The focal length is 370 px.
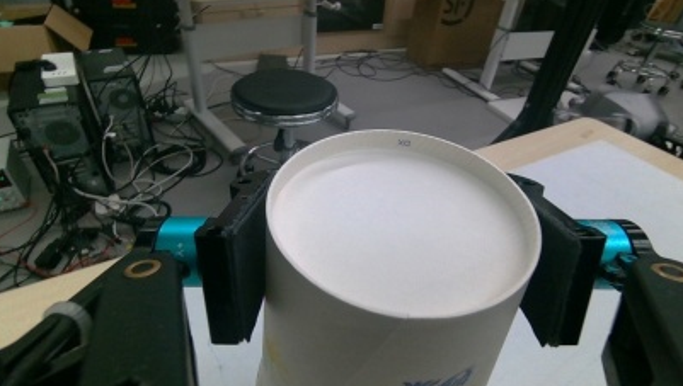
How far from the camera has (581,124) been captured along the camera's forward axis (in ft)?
2.066

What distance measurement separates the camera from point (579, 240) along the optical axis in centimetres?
7.3

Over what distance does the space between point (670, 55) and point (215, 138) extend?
3.695 m

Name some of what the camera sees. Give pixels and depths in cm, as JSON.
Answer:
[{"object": "topmost cup", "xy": [397, 220], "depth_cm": 8.4}]

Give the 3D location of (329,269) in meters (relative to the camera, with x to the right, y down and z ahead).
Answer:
(-0.002, 0.015, 0.073)

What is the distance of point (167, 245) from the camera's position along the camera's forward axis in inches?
3.22

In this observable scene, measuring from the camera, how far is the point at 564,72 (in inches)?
48.42

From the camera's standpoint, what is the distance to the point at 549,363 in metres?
0.270

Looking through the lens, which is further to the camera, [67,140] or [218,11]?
[218,11]

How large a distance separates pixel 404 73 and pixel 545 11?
884 millimetres

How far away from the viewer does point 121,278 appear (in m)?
0.066

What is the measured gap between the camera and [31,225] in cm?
121.5

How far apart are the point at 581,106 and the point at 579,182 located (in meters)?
1.790

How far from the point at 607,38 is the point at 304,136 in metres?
3.166

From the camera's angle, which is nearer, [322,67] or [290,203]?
[290,203]

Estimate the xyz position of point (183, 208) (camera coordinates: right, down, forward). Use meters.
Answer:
(-0.557, 0.054, 1.307)

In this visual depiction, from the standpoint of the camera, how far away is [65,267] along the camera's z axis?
1.099 m
